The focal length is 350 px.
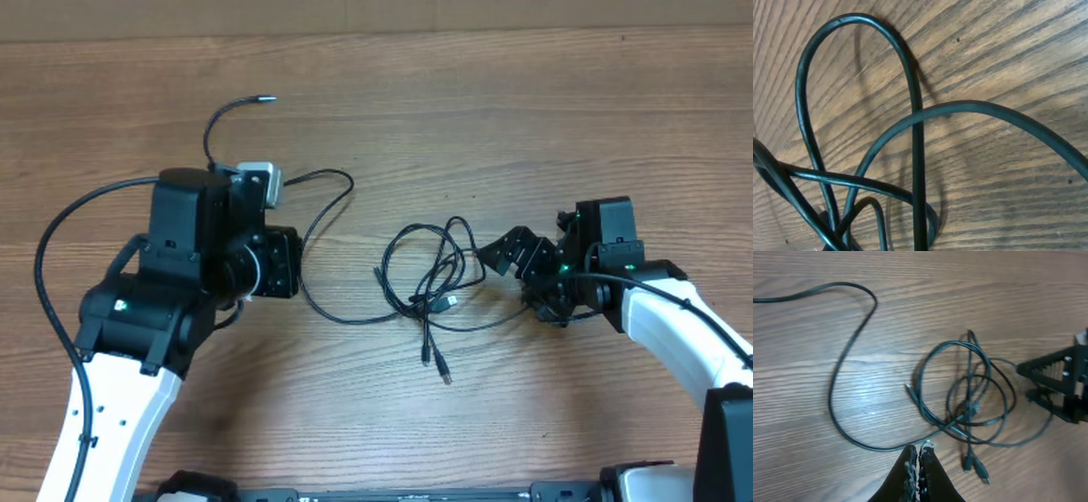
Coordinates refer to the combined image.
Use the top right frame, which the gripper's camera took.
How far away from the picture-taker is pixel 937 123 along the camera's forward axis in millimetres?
154

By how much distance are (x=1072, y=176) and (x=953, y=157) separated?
0.179 ft

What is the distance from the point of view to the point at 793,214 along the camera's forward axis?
1.031 feet

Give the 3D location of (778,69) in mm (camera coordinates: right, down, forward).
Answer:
(-92, -36, 247)

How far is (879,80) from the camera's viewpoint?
0.570 feet

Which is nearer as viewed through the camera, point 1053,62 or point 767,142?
point 1053,62

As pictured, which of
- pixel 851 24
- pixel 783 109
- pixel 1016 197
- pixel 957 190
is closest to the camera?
pixel 1016 197

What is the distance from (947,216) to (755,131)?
215mm

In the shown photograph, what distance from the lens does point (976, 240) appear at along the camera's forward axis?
0.156 metres

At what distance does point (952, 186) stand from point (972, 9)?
7.7cm

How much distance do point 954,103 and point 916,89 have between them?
0.074 feet

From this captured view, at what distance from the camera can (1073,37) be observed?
0.330ft

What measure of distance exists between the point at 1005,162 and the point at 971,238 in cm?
4.8

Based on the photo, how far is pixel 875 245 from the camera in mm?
227

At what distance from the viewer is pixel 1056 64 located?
0.107 meters

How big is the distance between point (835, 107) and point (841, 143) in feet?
0.073

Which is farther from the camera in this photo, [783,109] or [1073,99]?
[783,109]

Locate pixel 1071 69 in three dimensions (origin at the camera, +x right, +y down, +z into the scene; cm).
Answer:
(4.7, -1.8, 10.4)

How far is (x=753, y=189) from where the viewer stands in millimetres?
370

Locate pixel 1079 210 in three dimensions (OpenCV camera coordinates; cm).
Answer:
(5.6, 3.0, 11.4)

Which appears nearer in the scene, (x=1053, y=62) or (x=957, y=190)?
(x=1053, y=62)

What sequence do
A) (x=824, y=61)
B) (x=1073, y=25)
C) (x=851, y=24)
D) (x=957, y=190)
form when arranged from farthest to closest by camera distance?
(x=824, y=61), (x=851, y=24), (x=957, y=190), (x=1073, y=25)

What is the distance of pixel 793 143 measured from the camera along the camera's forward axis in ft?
0.878
